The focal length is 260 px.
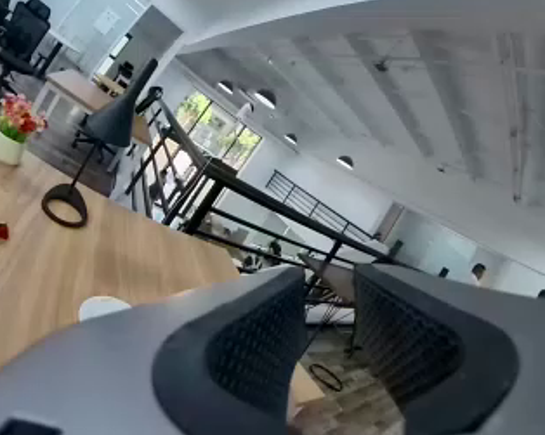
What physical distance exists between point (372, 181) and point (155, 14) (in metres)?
6.317

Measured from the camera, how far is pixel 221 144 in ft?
22.907

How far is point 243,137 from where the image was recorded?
704.1 centimetres

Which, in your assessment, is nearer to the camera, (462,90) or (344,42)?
(462,90)

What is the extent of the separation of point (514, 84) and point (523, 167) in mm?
2106

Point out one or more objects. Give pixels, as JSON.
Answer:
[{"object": "strawberry", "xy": [2, 233]}, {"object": "plate", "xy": [101, 305]}]

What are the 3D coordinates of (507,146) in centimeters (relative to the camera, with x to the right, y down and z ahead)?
(352.8, -84.9, 289.1)

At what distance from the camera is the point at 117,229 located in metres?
0.873

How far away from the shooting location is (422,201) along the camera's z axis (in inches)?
218.32

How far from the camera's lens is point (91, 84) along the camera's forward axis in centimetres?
229.4

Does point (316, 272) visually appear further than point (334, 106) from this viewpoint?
No

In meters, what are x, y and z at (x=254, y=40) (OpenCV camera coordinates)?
(-0.260, -1.796, 2.318)

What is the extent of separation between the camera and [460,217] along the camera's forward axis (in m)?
5.041

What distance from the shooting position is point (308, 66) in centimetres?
473.8

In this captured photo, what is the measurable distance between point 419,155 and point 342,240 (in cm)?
426.3

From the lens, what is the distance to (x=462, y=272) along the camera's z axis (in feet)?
17.075

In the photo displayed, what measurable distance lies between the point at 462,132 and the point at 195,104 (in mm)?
6378

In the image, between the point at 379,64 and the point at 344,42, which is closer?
the point at 379,64
